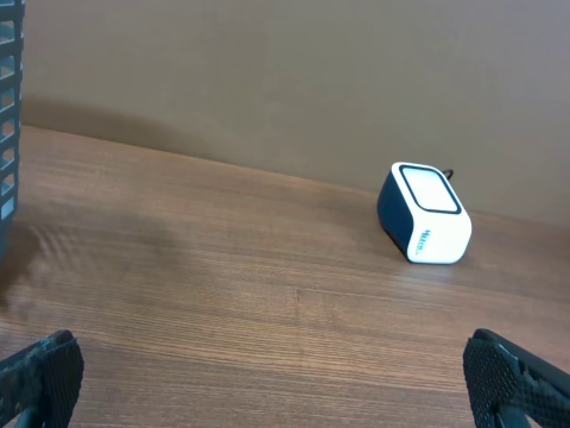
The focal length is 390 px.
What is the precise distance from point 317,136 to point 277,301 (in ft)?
1.051

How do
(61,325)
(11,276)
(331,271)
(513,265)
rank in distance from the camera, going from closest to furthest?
(61,325) → (11,276) → (331,271) → (513,265)

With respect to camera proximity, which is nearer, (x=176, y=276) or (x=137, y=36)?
(x=176, y=276)

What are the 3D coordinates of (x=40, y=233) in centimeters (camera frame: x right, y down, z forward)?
(-23.4, 1.9, 36.2)

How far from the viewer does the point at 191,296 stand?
0.342 meters

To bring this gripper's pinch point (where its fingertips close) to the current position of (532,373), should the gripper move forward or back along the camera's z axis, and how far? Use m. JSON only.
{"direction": "back", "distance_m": 0.024}

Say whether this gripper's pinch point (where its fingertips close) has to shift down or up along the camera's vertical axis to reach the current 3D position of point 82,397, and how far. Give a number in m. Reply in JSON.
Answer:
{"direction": "down", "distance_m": 0.083}

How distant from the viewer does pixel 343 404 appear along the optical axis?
0.286 meters

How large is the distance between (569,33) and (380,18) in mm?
272

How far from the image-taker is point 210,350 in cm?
29.8

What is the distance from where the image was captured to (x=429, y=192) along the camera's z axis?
19.73 inches

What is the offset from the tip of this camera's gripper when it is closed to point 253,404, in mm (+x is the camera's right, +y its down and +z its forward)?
(-19, 99, 172)

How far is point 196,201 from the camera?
1.593 ft

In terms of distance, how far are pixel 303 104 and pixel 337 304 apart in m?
0.322

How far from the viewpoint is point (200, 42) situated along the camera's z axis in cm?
52.4

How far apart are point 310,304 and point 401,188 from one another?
20.9 cm

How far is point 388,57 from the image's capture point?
55.1 cm

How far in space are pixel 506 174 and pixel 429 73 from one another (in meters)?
0.237

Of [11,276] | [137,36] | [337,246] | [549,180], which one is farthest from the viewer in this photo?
[549,180]

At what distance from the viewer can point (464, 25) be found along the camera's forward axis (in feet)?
1.753

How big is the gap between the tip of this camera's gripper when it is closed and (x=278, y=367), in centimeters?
22.2

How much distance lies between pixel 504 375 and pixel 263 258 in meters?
0.345

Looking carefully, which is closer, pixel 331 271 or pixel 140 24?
pixel 331 271

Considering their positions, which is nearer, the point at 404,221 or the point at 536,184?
the point at 404,221

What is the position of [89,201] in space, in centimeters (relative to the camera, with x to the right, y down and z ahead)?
(-22.0, -1.4, 42.7)

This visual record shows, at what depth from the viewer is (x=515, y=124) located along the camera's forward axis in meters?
0.615

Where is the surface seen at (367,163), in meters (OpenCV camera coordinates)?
(0.135, -0.083, 0.636)
